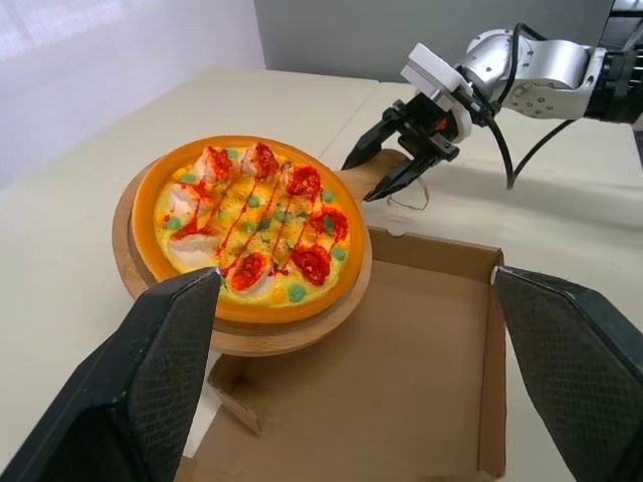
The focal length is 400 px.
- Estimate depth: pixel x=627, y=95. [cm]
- Roughly 32.8 cm from the viewpoint.
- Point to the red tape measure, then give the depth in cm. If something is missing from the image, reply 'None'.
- None
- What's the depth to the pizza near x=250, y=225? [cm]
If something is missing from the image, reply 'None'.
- About 28.6 cm from the camera.
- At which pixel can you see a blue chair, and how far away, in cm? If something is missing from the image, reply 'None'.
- None
